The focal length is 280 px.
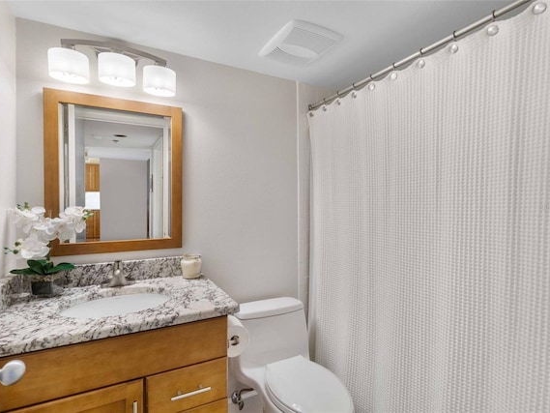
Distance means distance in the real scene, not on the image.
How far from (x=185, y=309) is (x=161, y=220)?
64cm

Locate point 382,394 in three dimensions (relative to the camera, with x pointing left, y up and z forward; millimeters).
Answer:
(-543, -953, 1427)

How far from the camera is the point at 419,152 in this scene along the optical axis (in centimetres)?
129

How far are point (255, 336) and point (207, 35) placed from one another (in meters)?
1.63

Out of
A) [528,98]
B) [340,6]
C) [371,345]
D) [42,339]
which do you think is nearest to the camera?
[42,339]

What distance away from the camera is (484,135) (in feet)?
3.52

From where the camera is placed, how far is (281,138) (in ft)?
6.24

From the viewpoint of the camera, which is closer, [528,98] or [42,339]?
[42,339]

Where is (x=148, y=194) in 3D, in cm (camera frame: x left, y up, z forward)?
(71, 6, 150)

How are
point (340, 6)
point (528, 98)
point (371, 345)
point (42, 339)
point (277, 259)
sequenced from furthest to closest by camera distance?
point (277, 259)
point (371, 345)
point (340, 6)
point (528, 98)
point (42, 339)

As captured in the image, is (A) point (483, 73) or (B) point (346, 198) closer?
(A) point (483, 73)

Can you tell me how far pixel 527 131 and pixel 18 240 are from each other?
2030mm

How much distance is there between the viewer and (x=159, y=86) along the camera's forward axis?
1.39m

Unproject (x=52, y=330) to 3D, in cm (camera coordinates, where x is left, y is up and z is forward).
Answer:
(70, -39, 84)

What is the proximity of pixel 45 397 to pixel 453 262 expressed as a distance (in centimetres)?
151

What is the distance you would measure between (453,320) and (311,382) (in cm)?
73

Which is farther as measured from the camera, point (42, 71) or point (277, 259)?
point (277, 259)

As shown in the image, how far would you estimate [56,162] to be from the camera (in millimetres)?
1267

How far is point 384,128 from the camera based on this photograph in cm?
144

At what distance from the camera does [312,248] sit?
1962mm

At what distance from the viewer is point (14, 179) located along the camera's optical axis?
1187 millimetres

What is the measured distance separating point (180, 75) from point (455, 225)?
157 cm

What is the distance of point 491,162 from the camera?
1.05m
